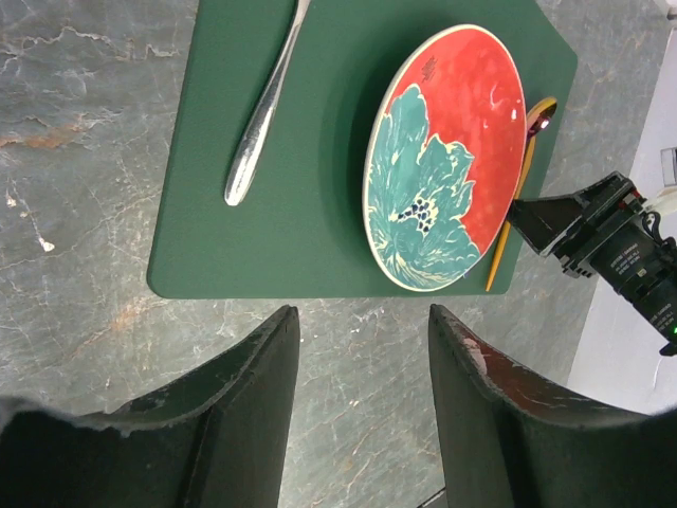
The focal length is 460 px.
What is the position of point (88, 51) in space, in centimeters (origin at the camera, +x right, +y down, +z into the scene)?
(-11.2, -9.1, 21.2)

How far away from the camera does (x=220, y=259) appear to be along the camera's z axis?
0.937 feet

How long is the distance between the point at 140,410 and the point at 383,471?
19.10 inches

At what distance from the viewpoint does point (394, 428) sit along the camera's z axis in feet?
1.591

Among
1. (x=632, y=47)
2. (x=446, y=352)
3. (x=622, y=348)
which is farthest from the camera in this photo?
(x=622, y=348)

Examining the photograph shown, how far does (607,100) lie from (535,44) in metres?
0.247

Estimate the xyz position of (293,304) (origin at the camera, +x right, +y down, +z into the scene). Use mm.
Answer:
(-32, 37, 338)

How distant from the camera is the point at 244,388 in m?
0.083

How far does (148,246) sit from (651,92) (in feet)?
2.747

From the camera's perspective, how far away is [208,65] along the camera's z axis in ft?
0.813

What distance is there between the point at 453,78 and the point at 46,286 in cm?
30.6

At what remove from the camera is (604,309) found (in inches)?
33.44

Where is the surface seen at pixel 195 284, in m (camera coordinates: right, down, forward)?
(-0.085, 0.018, 0.280)

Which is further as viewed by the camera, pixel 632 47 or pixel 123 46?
pixel 632 47

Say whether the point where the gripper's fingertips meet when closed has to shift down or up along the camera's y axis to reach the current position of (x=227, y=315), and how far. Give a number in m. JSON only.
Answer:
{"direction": "down", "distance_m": 0.021}

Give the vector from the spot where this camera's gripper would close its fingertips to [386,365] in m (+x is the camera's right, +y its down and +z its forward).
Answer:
(0.039, 0.090, 0.293)

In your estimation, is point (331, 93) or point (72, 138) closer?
point (72, 138)

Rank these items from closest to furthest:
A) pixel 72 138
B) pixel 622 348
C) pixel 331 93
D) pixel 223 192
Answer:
1. pixel 72 138
2. pixel 223 192
3. pixel 331 93
4. pixel 622 348

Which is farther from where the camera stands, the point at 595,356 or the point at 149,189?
the point at 595,356

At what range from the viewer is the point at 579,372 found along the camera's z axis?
89.9 centimetres

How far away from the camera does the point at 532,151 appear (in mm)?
503

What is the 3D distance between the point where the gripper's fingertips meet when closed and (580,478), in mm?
102

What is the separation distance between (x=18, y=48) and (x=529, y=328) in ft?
2.155

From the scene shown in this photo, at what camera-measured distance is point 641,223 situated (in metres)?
0.406

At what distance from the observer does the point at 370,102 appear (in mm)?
328

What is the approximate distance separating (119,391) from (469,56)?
1.102 ft

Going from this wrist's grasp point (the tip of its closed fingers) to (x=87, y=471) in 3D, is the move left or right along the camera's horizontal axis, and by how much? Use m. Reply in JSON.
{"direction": "left", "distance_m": 0.031}
